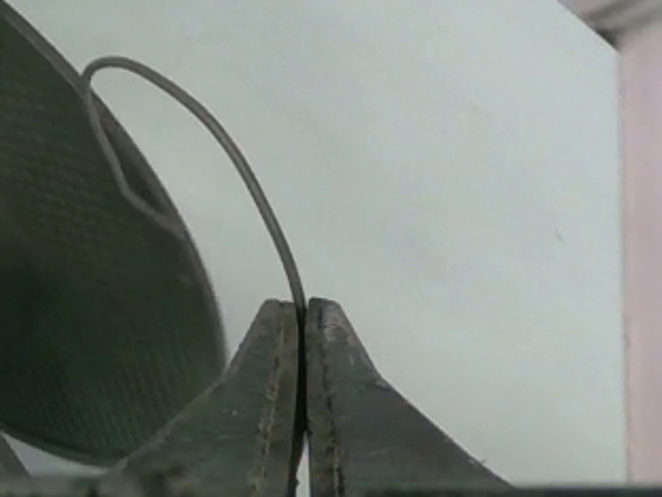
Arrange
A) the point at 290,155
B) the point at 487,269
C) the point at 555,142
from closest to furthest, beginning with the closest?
the point at 290,155 < the point at 487,269 < the point at 555,142

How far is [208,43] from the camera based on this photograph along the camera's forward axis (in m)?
0.486

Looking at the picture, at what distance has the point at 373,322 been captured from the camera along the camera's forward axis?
0.514 m

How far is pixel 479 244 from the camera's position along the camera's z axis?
0.598 meters

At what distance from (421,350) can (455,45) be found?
0.231m

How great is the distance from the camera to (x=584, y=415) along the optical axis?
2.048 feet

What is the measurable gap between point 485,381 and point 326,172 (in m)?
0.165

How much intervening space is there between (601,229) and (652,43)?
21.5 centimetres

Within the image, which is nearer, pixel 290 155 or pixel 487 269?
pixel 290 155

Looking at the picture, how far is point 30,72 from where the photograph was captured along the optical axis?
0.190 meters

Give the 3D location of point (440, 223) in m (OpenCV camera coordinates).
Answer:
(0.069, -0.016, 0.577)

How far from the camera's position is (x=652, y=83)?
791 mm

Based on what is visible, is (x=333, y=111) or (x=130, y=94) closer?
(x=130, y=94)

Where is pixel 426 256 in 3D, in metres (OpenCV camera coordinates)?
(0.058, 0.005, 0.558)

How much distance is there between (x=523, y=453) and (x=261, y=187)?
0.239 metres

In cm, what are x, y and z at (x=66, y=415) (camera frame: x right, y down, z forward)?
(-8.0, 5.0, 27.5)

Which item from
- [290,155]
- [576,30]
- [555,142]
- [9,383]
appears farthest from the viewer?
[576,30]

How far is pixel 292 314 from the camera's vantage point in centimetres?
13.6

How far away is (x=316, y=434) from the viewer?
0.306 feet

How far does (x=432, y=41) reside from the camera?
62.1 cm

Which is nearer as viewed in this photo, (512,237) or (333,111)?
(333,111)

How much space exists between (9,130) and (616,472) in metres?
0.536

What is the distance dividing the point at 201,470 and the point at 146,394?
17.5cm
